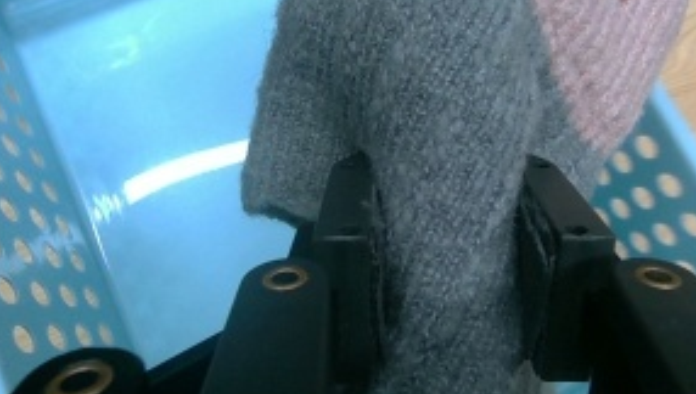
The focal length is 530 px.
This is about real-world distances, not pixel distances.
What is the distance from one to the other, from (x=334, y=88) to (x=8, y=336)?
0.378 ft

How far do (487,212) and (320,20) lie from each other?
4.9cm

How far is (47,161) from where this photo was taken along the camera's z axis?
226 mm

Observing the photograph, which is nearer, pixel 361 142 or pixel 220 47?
pixel 361 142

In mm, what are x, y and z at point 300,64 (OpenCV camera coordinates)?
(-9, -26, 106)

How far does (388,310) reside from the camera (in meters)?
0.09

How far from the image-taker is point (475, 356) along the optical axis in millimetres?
88

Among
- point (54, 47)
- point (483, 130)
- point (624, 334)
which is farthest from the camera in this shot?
point (54, 47)

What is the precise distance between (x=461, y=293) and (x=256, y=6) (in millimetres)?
210

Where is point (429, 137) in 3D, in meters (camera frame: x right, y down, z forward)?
(0.014, -0.010, 0.090)

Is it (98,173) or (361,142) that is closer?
(361,142)

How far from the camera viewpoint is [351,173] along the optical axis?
99mm

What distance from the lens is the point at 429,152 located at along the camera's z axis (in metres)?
0.09

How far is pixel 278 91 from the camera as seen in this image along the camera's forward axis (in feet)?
0.36

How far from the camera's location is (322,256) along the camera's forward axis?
0.263 feet

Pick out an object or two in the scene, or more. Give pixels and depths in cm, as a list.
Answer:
- grey sock (436, 159): 9.0 cm

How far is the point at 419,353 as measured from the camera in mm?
88

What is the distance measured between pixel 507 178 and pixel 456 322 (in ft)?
0.09
